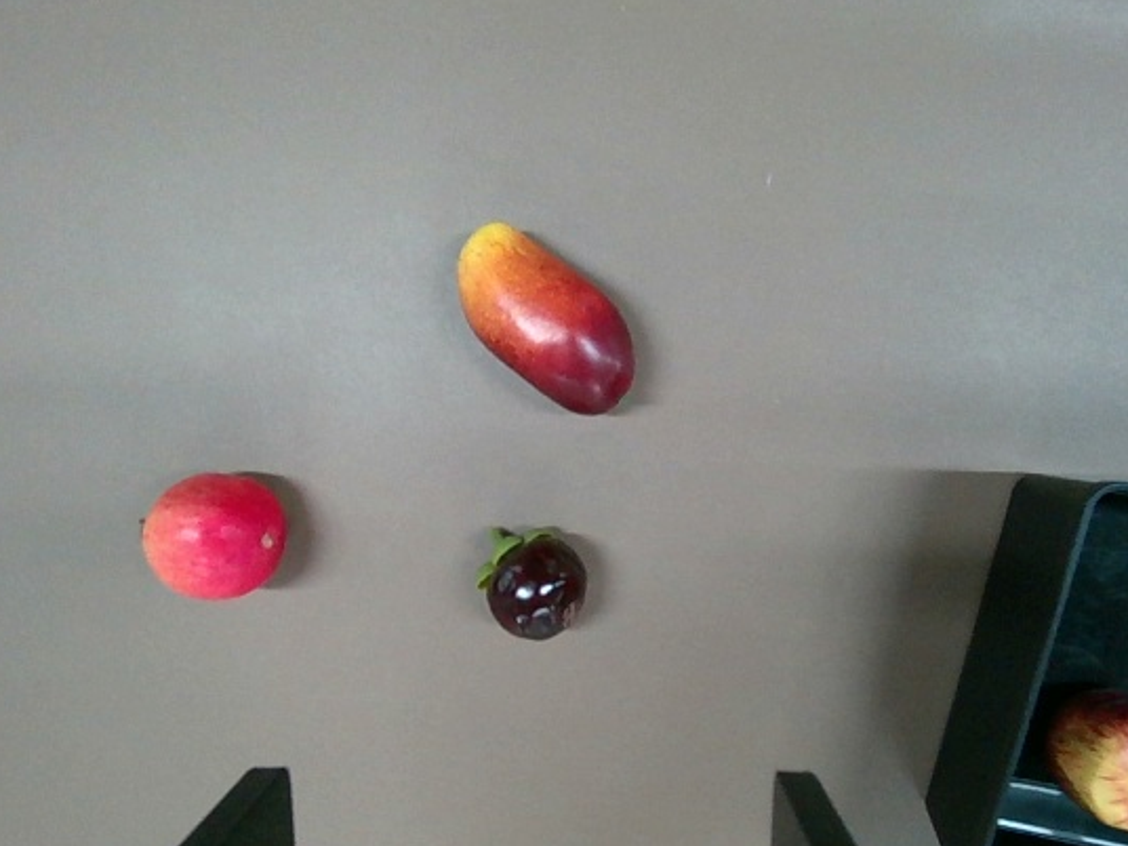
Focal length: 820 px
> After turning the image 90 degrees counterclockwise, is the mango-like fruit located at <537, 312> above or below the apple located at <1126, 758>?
below
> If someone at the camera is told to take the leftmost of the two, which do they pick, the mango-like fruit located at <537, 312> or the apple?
the mango-like fruit
